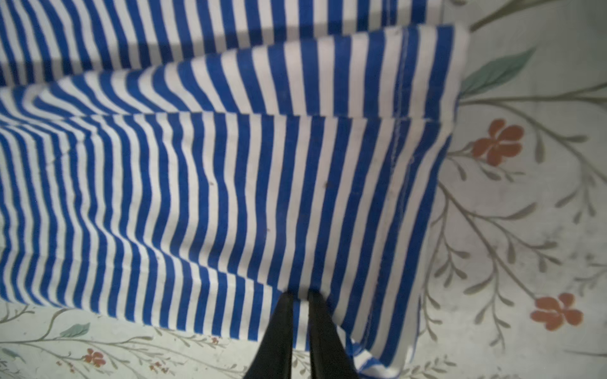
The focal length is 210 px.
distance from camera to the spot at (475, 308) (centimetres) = 9
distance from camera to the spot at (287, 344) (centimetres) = 7
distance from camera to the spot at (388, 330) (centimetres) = 8
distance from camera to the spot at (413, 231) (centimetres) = 8
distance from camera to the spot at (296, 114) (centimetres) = 8
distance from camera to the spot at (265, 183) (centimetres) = 9
